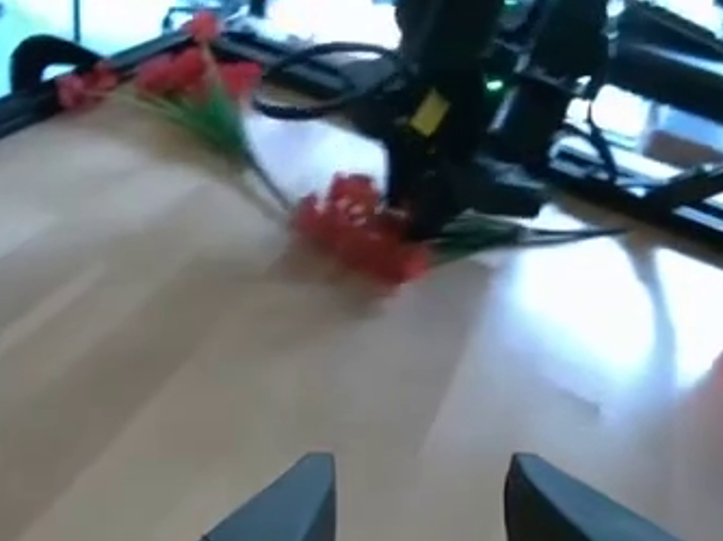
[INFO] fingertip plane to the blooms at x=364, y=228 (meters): 0.42
